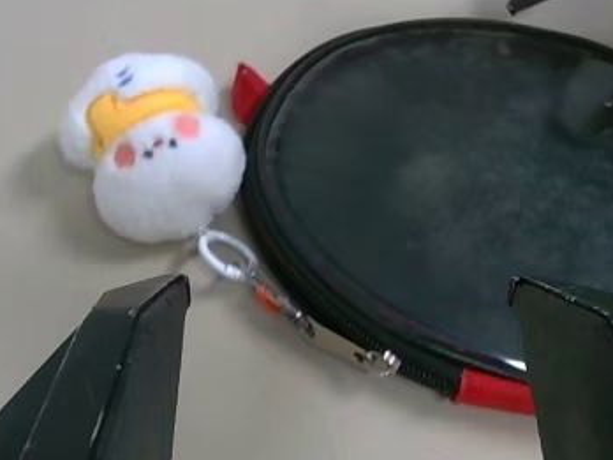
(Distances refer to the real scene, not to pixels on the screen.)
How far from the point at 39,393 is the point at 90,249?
0.567ft

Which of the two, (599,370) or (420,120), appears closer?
(599,370)

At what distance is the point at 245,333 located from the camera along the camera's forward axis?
0.213 meters

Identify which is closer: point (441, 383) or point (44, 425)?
point (44, 425)

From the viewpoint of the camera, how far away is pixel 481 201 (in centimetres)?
23.7

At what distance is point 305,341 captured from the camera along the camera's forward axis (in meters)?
0.214

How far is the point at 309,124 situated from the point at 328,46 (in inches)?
1.68

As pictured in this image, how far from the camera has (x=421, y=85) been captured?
0.873 feet

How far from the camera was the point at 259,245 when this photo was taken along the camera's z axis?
0.732 feet

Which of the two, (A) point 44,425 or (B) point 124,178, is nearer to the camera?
(A) point 44,425

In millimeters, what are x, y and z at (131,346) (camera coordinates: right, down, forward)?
(-18, 12, 72)

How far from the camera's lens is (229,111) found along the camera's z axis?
270 millimetres

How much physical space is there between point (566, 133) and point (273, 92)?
0.109m

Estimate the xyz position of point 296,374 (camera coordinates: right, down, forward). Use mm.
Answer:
(-3, 43, 207)

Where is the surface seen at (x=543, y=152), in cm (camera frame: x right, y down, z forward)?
(8.6, -2.8, 25.3)

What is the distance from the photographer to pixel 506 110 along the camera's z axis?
0.264m

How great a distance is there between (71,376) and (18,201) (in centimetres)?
19.2

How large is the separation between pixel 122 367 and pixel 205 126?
0.145 meters

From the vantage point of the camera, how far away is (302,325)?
21.2 centimetres

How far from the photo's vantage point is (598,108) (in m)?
0.265

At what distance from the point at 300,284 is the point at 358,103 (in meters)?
0.079
